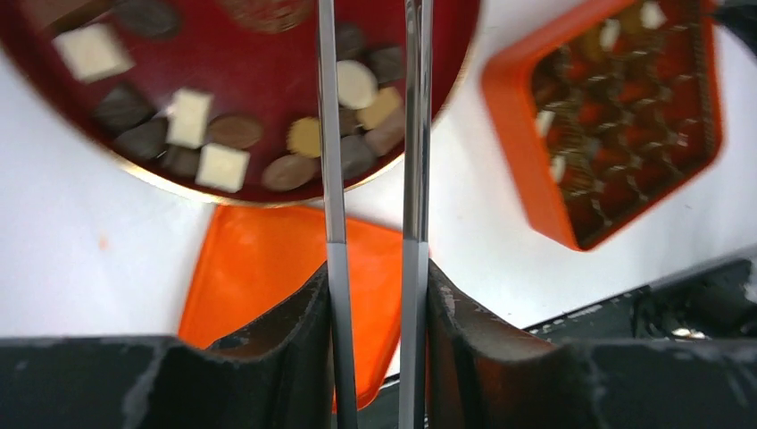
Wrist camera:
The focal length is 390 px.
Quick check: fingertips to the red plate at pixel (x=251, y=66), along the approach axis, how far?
~0.166 m

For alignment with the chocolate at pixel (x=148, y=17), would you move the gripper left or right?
left

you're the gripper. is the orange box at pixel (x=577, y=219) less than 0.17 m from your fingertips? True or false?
false

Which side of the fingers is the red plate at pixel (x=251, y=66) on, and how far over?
left 0.088 m

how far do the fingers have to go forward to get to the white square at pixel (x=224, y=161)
~0.115 m

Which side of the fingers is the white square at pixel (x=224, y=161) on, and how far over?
left 0.106 m

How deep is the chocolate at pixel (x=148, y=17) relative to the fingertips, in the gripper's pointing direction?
~0.157 m

